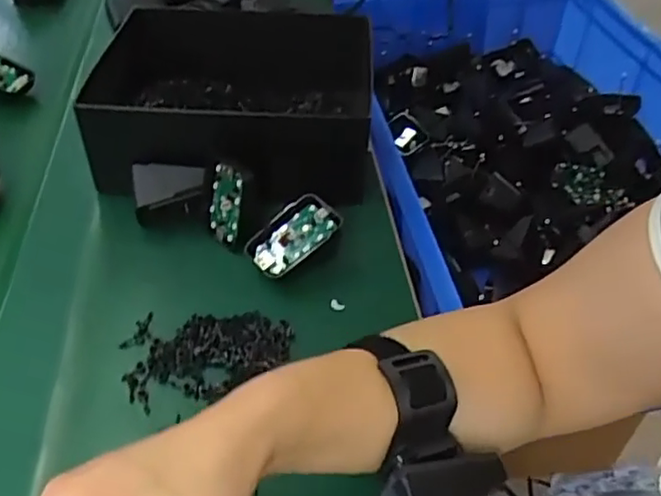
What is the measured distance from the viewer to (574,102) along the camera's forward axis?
80.4cm

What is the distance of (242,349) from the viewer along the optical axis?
0.420 meters

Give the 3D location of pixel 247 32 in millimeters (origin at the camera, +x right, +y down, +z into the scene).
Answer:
(-81, -210, 604)

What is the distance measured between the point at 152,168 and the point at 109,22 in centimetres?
32.7

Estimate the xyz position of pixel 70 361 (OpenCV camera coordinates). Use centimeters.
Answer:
(-17.5, 7.6, 41.5)

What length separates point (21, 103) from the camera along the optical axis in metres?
0.635

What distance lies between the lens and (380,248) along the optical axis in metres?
0.518

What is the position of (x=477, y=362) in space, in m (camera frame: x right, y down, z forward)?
(0.079, 0.062, 0.348)

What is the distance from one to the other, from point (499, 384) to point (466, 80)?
0.607 metres

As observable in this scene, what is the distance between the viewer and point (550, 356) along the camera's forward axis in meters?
0.335

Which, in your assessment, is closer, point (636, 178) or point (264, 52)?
point (264, 52)

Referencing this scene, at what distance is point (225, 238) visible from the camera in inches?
19.47

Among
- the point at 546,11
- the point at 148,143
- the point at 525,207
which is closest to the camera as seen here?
the point at 148,143

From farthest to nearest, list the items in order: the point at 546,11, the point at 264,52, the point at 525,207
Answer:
the point at 546,11
the point at 525,207
the point at 264,52

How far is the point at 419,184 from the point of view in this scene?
73.1 centimetres

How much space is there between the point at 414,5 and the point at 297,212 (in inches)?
18.40

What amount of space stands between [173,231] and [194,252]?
25 mm

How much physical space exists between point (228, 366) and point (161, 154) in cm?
19.1

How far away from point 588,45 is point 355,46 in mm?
415

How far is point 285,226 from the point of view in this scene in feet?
1.555

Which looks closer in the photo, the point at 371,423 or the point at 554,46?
the point at 371,423

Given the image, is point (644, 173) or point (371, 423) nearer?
point (371, 423)

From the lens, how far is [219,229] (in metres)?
0.495
